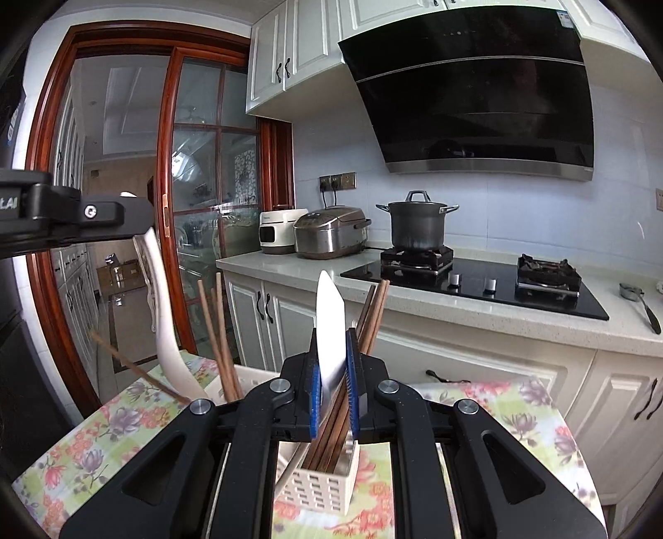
1. For this image, determine the depth of the spot at (x=447, y=345).
56.8 centimeters
2. In this picture, how far from the camera is the spot at (x=277, y=197)?
160.8 centimeters
3. Give me the depth of the spot at (x=142, y=169).
369.1 centimeters
4. How far off is the spot at (x=243, y=235) from whoever took this picture?
153.0 centimeters
5. The spot at (x=423, y=404) or the spot at (x=301, y=287), which one's closer?
the spot at (x=423, y=404)
6. Measure the straight-line distance from the spot at (x=243, y=235) to the spot at (x=277, y=197).
33.7 centimeters
